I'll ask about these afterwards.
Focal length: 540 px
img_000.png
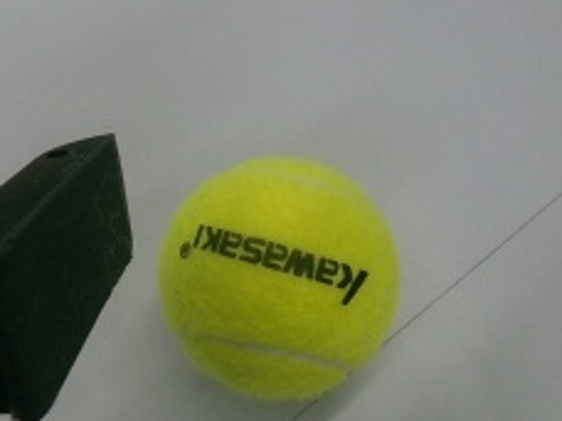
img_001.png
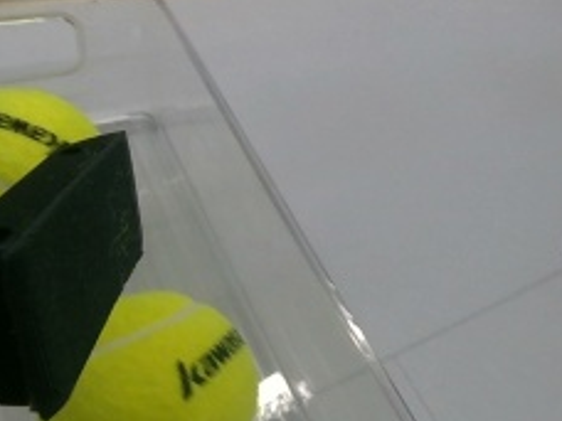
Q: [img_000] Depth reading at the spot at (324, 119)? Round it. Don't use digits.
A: Eight inches
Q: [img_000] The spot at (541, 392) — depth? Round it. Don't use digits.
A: Seven inches
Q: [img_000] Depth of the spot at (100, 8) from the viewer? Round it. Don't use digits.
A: Nine inches
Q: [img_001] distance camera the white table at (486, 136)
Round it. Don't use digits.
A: Fourteen inches
